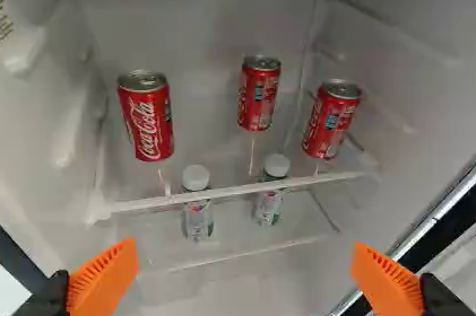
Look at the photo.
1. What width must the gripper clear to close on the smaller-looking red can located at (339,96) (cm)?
5.2
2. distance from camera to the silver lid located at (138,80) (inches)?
12.0
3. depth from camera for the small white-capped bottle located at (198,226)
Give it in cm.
45.5
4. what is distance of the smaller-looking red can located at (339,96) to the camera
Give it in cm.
33.5
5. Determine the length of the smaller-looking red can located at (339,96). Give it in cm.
10.8
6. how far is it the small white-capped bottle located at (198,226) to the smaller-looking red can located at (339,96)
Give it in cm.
29.2
